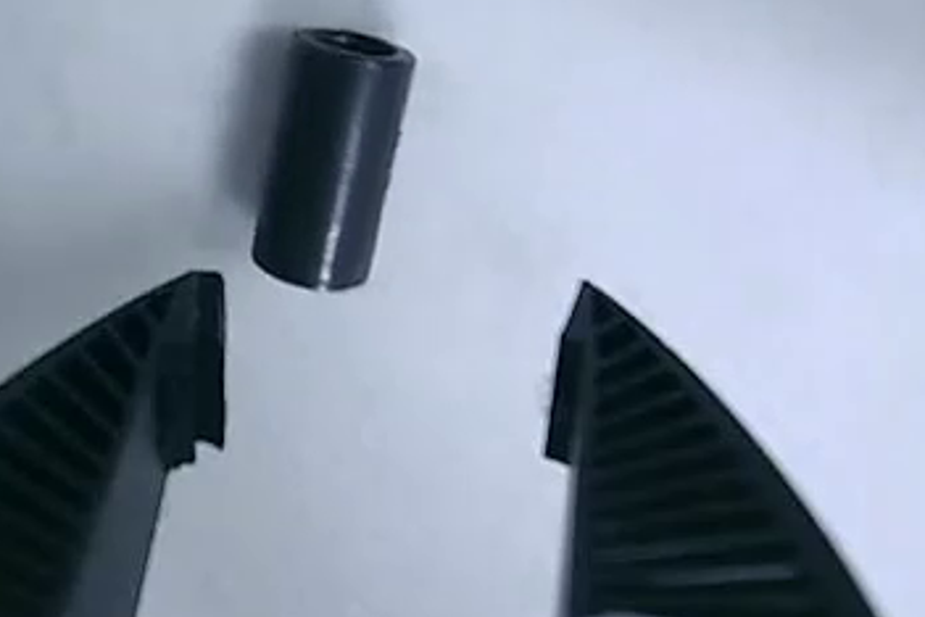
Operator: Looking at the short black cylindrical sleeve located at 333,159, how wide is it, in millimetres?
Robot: ~17 millimetres
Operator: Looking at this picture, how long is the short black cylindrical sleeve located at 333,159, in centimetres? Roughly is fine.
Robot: ~4 centimetres
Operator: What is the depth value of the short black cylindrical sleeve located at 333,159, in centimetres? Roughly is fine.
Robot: ~16 centimetres
